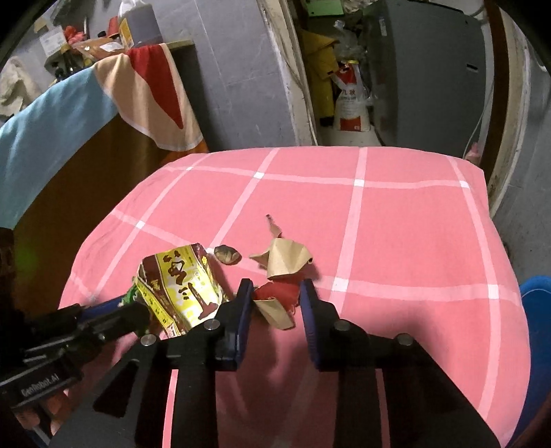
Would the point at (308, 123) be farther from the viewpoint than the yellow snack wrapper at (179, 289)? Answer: Yes
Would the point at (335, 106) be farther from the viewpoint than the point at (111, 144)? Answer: Yes
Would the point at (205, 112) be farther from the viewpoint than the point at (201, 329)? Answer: Yes
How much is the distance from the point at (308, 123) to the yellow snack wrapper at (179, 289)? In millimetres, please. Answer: Best guess: 550mm.
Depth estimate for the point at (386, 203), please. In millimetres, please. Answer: I'd estimate 156mm.
